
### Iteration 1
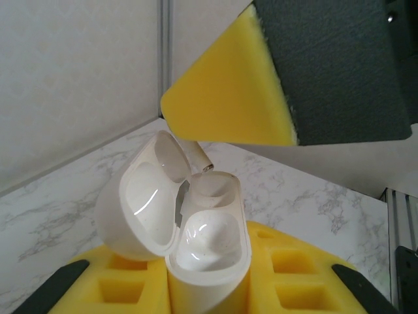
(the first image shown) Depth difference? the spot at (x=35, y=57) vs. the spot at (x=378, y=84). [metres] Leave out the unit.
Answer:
0.443

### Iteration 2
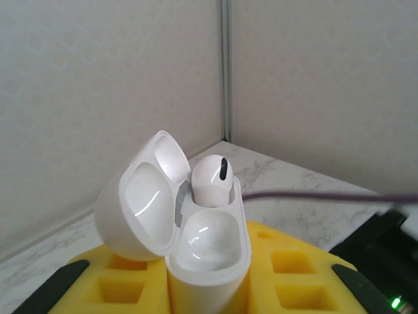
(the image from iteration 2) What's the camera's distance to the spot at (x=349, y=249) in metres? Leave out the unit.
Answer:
0.156

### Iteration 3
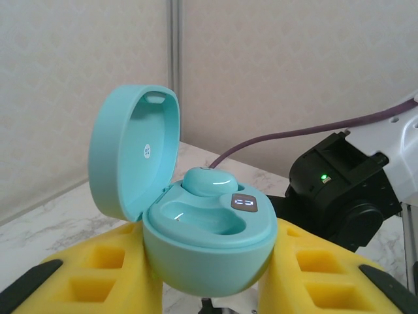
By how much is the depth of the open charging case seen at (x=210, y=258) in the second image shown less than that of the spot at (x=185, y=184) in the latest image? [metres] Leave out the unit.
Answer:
0.029
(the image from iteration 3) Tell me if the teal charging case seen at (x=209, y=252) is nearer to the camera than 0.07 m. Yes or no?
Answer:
yes
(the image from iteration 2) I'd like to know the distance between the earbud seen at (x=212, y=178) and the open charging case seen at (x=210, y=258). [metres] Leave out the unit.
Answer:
0.028
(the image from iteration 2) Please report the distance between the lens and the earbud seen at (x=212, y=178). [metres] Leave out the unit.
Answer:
0.087
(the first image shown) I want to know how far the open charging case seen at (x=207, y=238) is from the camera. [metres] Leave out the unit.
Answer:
0.072
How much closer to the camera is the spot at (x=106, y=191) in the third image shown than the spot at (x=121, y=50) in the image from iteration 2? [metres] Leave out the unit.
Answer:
0.552
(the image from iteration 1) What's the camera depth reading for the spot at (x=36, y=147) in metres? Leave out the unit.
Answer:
0.577
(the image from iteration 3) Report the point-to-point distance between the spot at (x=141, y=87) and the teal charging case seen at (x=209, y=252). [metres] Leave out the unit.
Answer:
0.045
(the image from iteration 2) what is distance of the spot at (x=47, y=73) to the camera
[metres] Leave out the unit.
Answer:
0.514
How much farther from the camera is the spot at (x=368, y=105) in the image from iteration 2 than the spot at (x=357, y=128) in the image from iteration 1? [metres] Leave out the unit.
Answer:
0.599
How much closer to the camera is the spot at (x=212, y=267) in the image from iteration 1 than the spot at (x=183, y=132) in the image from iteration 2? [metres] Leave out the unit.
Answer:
0.804
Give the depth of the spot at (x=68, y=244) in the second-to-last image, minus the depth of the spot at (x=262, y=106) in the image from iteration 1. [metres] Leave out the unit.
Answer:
0.502
